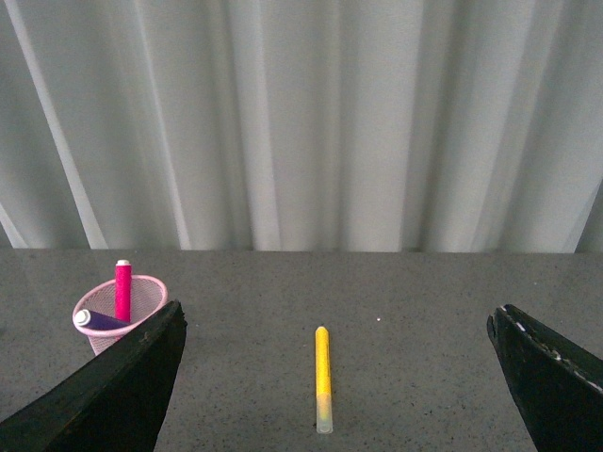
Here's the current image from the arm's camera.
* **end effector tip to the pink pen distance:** 34.6cm
